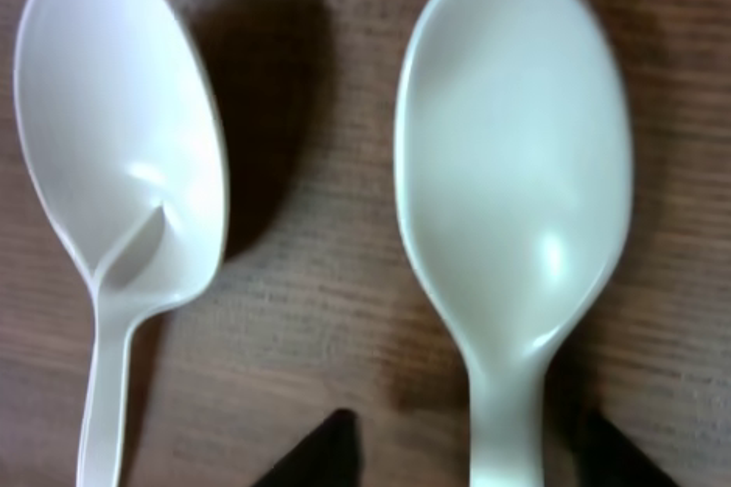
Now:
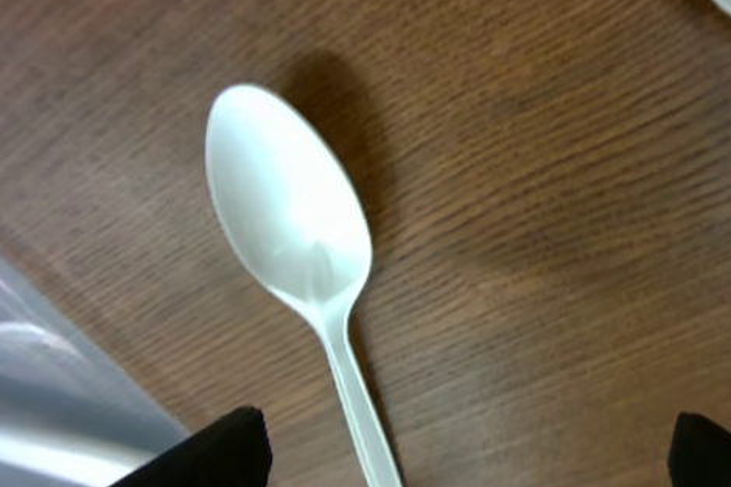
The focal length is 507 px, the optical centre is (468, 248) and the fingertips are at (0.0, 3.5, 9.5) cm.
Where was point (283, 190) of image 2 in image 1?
[132, 128]
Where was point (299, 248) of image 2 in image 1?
[128, 199]
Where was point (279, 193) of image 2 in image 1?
[122, 127]
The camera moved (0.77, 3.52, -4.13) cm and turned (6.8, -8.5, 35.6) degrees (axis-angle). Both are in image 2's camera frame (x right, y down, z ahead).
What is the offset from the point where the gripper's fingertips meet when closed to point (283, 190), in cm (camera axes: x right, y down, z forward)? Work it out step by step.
Match in image 1: (132, 128)
Lens distortion: small
Corrected for the turn = (132, 128) rotated by (-6.8, 8.5, -35.6) degrees = (238, 371)
Parallax in y = 371 − 190 = 181 px
Pixels from centre = 371 − 248 = 123 px
Depth = (focal length × move down − pixels from centre × move ahead) / parallax = (507 × 3.52 − 123 × (-4.13)) / 181 = (1784.64 − (-507.99)) / 181 = 2292.63 / 181 = 12.7 cm
Right of the camera = (x − centre x) × depth / focal length = (283 − 468) × 12.7 / 507 = -4.6 cm
Down from the camera = (y − centre y) × depth / focal length = (190 − 248) × 12.7 / 507 = -1.5 cm
Offset = (right, down, depth) − fingertips = (-4.6, -1.5, 12.7) − (0.0, 3.5, 9.5) = (-4.6, -5.0, 3.2) cm
Is that point where the fingertips would close? no
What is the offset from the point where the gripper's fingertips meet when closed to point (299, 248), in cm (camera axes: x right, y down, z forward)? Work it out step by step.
Match in image 1: (128, 199)
Lens distortion: small
Corrected for the turn = (128, 199) rotated by (-6.8, 8.5, -35.6) degrees = (268, 429)
Parallax in y = 429 − 248 = 181 px
Pixels from centre = 429 − 248 = 181 px
Depth = (focal length × move down − pixels from centre × move ahead) / parallax = (507 × 3.52 − 181 × (-4.13)) / 181 = (1784.64 − (-747.53)) / 181 = 2532.17 / 181 = 14.0 cm
Right of the camera = (x − centre x) × depth / focal length = (299 − 468) × 14.0 / 507 = -4.7 cm
Down from the camera = (y − centre y) × depth / focal length = (248 − 248) × 14.0 / 507 = 0.0 cm
Offset = (right, down, depth) − fingertips = (-4.7, 0.0, 14.0) − (0.0, 3.5, 9.5) = (-4.7, -3.5, 4.5) cm
Is that point where the fingertips would close? no
